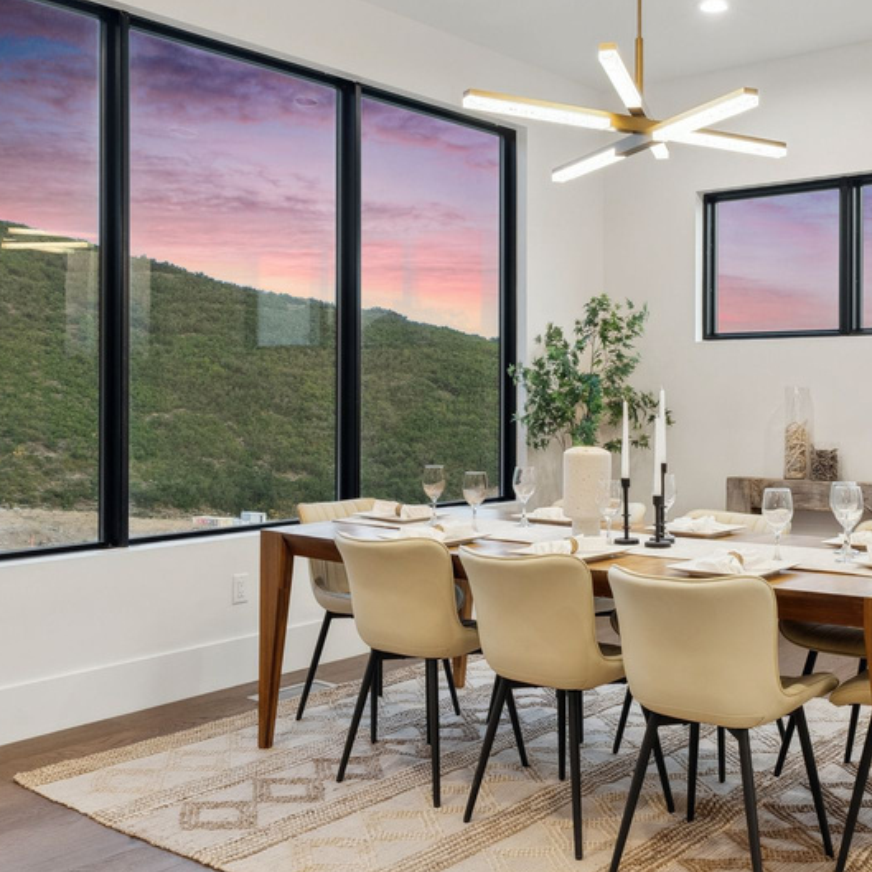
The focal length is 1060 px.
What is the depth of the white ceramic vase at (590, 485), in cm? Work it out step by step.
Opposite edges: (587, 446), (587, 536)
True size ≈ 29.0 cm
Size in the image = 536 - 446 = 90 px
Depth = focal length · true size / size in the image = 1060 · 29.0 / 90 = 341.6 cm
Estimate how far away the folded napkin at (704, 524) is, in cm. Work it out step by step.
Opposite edges: (669, 526), (737, 526)
True size ≈ 22.9 cm
Size in the image = 737 - 669 = 68 px
Depth = focal length · true size / size in the image = 1060 · 22.9 / 68 = 357.0 cm
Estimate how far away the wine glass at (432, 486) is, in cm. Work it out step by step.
Opposite edges: (433, 464), (433, 515)
True size ≈ 17.6 cm
Size in the image = 515 - 464 = 51 px
Depth = focal length · true size / size in the image = 1060 · 17.6 / 51 = 365.8 cm
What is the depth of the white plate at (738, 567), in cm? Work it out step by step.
Opposite edges: (672, 564), (790, 568)
True size ≈ 29.8 cm
Size in the image = √((790 - 672)² + (568 - 564)²) = 118 px
Depth = focal length · true size / size in the image = 1060 · 29.8 / 118 = 267.7 cm
